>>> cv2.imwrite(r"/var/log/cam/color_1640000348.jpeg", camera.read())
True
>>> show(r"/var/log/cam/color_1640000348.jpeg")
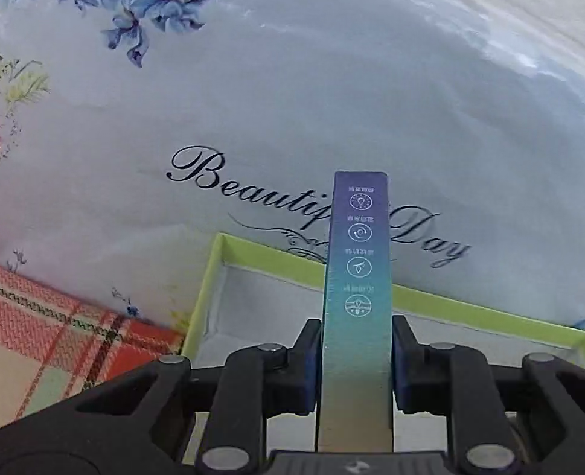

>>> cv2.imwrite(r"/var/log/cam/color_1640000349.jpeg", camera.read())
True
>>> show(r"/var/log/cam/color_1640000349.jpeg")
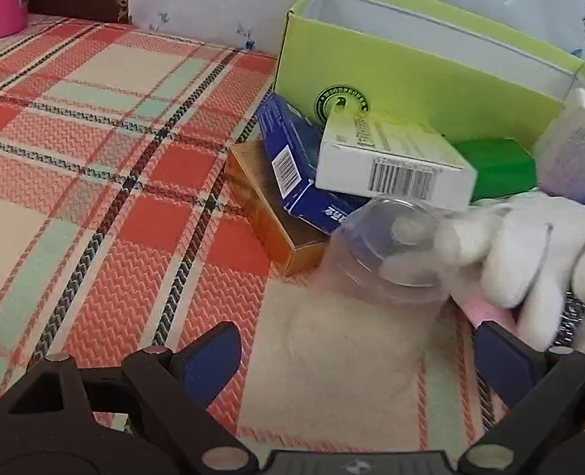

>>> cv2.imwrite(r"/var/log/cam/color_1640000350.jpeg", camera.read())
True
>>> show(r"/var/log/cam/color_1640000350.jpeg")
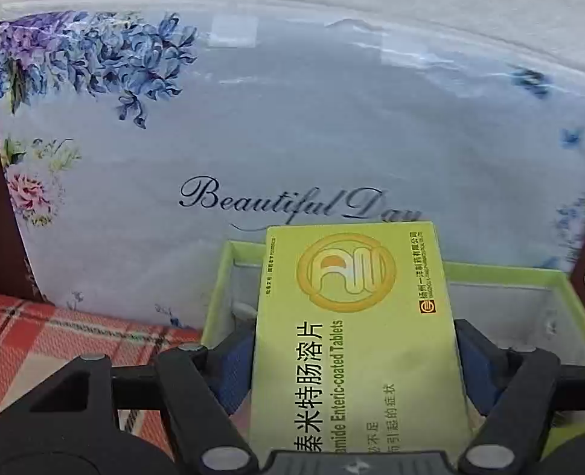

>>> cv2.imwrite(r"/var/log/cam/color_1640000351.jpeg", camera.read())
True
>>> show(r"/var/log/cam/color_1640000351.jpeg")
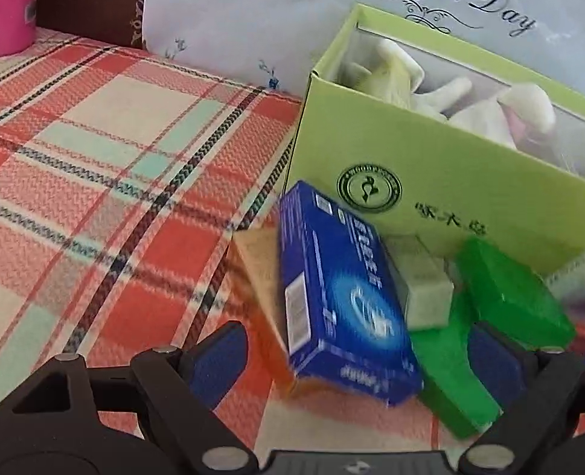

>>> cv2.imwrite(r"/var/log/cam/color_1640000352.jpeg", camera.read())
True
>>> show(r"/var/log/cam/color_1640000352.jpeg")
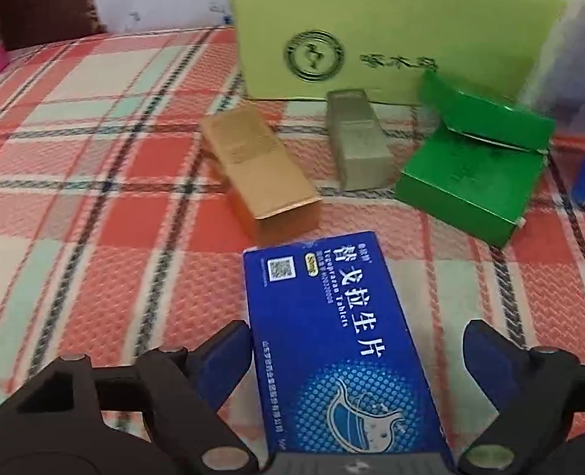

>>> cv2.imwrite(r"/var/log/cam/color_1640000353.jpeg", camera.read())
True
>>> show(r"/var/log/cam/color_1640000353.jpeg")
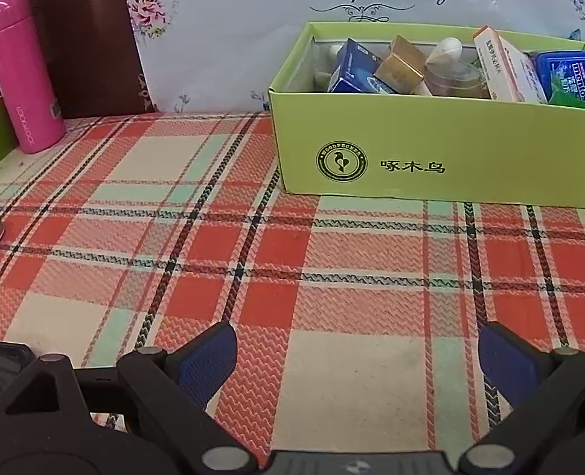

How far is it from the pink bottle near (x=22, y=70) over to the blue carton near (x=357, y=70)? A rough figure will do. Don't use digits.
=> Thirty-eight centimetres.
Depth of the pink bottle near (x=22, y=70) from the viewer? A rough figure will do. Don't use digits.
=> Forty-one centimetres.
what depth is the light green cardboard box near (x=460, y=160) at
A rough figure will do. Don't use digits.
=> Twenty-nine centimetres.
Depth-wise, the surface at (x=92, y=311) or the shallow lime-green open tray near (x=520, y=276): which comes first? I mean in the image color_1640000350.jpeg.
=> The shallow lime-green open tray near (x=520, y=276).
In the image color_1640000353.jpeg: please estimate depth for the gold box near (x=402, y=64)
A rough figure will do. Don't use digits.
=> Thirty centimetres.
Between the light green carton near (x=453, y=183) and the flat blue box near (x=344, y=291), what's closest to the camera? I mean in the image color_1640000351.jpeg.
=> The flat blue box.
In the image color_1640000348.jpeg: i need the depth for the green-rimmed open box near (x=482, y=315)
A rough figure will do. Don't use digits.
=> Twenty-seven centimetres.
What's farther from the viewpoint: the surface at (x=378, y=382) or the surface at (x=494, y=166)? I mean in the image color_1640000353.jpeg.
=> The surface at (x=494, y=166).
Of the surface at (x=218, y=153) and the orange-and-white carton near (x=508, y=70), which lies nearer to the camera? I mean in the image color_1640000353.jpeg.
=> The orange-and-white carton near (x=508, y=70).
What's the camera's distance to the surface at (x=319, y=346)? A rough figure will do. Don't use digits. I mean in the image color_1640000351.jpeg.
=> Fifteen centimetres.
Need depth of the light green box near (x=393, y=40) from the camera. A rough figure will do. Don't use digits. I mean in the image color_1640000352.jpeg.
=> Twenty-three centimetres.
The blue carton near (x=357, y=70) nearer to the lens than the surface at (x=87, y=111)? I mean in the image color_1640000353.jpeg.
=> Yep.
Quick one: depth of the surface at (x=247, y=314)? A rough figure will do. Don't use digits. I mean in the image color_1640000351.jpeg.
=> Twenty-one centimetres.
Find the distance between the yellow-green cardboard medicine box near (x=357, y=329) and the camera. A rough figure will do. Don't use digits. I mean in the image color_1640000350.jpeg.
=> Thirteen centimetres.
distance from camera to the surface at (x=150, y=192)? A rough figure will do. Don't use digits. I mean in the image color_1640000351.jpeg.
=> Twenty-six centimetres.
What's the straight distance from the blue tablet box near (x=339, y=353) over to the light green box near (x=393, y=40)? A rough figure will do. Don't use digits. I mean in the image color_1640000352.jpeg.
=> Eighteen centimetres.
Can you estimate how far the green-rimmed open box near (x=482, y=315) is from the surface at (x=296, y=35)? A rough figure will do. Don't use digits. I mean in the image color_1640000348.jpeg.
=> Twenty-one centimetres.
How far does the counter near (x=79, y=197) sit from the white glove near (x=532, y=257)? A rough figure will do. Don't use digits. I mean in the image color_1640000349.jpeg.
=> Twenty-three centimetres.
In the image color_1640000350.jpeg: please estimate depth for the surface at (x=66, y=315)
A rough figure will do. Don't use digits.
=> Thirty-seven centimetres.
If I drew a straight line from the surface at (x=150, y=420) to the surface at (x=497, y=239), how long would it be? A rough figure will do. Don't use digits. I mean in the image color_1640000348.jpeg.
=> Twenty-two centimetres.
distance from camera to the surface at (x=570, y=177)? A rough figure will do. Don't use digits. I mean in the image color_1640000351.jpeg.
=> Twenty centimetres.
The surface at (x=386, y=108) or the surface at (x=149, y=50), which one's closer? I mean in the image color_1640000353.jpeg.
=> The surface at (x=386, y=108).
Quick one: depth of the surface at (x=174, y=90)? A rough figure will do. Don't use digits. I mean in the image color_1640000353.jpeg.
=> Forty-seven centimetres.
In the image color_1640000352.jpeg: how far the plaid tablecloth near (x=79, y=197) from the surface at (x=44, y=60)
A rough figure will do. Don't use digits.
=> Twenty-three centimetres.
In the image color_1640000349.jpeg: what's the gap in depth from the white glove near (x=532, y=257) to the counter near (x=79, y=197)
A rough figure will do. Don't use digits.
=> Six centimetres.
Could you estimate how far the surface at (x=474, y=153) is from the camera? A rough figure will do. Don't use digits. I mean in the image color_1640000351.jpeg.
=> Twenty-one centimetres.
